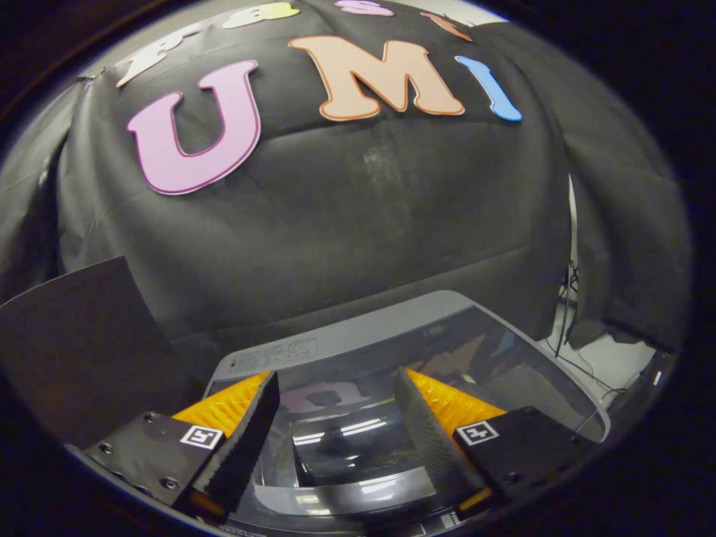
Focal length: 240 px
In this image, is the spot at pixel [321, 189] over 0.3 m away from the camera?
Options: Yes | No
Yes
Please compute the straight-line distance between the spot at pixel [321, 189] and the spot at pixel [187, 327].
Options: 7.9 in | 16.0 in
16.0 in
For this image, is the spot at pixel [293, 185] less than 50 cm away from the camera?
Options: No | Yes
Yes
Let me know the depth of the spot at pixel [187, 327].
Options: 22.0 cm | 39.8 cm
39.8 cm
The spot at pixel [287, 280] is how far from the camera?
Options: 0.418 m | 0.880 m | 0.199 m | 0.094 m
0.418 m
